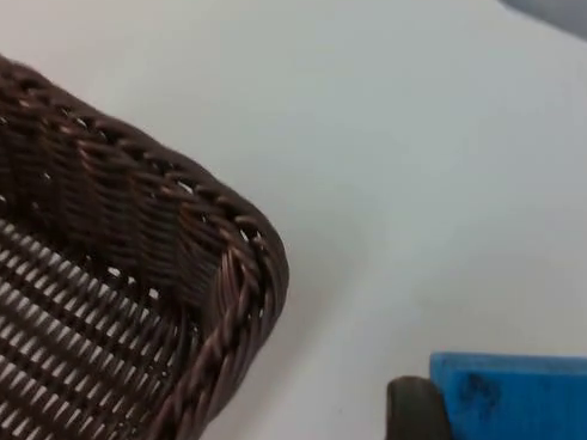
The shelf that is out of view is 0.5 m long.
Give me the direct distance from pixel (581, 209) to the spot seen at (579, 428). Use cm. Digits only.
37.9
Which one is less deep in the scene, the spot seen at (579, 428) or pixel (562, 25)?
spot seen at (579, 428)
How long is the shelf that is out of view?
0.5 m
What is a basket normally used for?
Holding or carrying things
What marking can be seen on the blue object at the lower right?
A dark patch near its left end
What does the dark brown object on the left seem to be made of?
It seems to be made of woven wicker or a wicker-like material.
